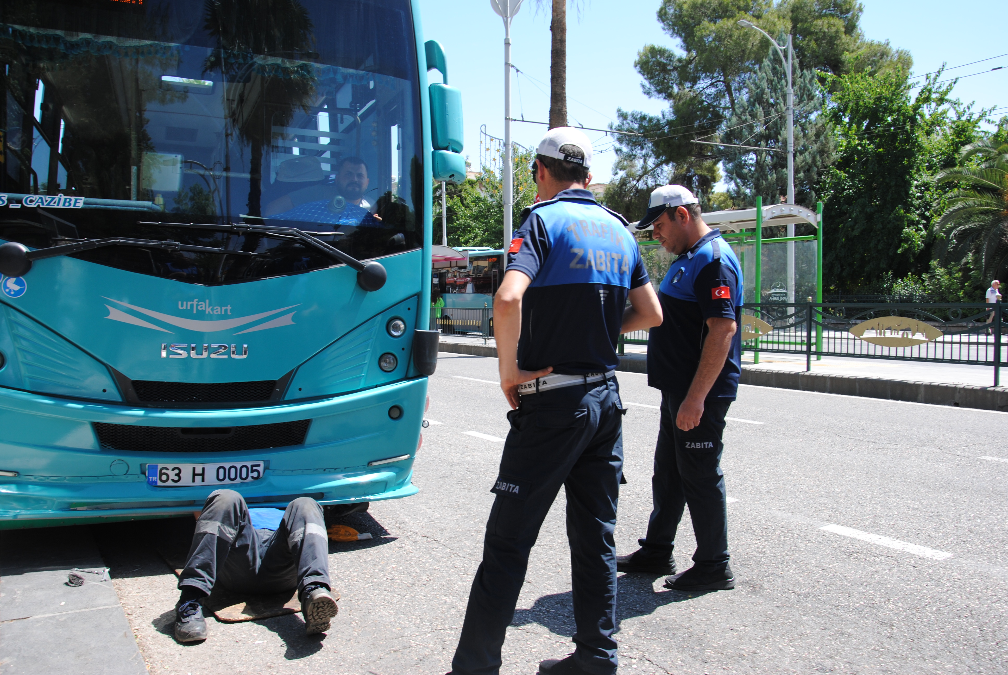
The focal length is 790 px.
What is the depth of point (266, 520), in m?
3.70
